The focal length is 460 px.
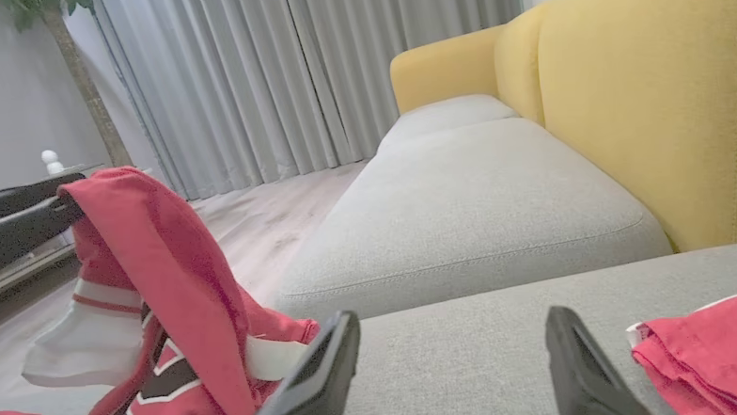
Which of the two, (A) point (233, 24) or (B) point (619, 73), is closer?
(B) point (619, 73)

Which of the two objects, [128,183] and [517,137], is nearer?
[128,183]

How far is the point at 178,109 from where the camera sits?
12.834 feet

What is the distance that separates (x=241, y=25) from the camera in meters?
3.69

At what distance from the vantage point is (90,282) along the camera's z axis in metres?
0.27

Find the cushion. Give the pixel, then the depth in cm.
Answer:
(484, 199), 69.8 cm

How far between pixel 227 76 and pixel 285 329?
12.255 ft

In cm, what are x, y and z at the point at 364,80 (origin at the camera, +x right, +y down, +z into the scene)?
(-1.2, -91.0, 364.2)

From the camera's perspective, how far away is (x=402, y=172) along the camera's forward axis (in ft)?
3.37

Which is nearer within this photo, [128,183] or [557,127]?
[128,183]

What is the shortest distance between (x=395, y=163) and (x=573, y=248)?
662 millimetres

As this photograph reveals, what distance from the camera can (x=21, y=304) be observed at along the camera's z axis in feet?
7.83

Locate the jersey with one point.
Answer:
(128, 399)

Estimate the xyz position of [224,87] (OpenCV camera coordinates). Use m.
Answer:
(-1.036, -0.854, 3.826)

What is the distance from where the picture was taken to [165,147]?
399.5 cm

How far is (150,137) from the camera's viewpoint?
13.079ft

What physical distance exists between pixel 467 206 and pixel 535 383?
45.4cm

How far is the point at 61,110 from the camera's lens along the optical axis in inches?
128.79

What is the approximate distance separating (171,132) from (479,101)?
2647 millimetres
